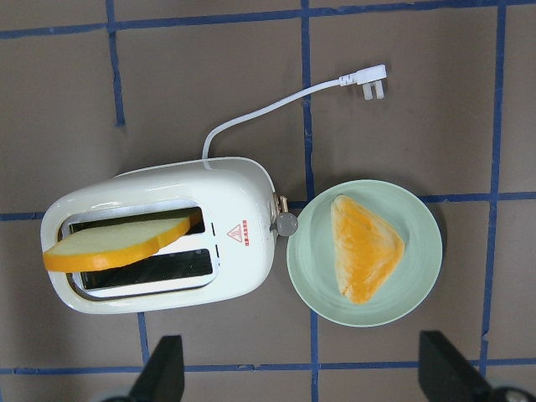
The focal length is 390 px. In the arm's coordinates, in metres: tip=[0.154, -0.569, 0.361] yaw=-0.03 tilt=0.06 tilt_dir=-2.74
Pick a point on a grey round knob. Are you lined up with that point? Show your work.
Grey round knob: at (286, 221)
Where the gripper would land: (294, 232)
Error right in the picture ~ -0.008 m
Error up in the picture ~ 0.012 m
Picture right, in the arm's axes = (cos(yaw), sin(yaw)) = (cos(-0.03), sin(-0.03)) = (1.000, -0.030)
Picture up, in the arm's axes = (-sin(yaw), cos(yaw)) = (0.030, 1.000)
Move = error right * picture right + error up * picture up = -0.008 * (1.000, -0.030) + 0.012 * (0.030, 1.000) = (-0.008, 0.012) m
Goal = tip + move = (0.154, -0.569) + (-0.008, 0.012) = (0.146, -0.557) m
Length of the move = sqrt((-0.008)**2 + 0.012**2) = 0.014 m
Lined up (within 0.02 m)? 0.014 < 0.02, so yes
